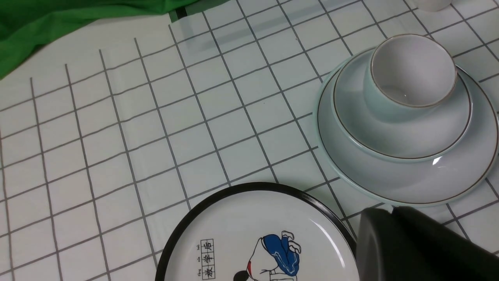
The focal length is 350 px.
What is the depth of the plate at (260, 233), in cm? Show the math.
True span ≈ 16.3 cm
Edges: (173, 231), (347, 231)
Apparent span = 347 - 173 = 174 px
Distance from the camera = focal length · true span / apparent span = 350 · 16.3 / 174 = 32.8 cm
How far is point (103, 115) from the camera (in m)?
0.421
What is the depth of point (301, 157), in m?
0.378
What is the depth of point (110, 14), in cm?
47.0
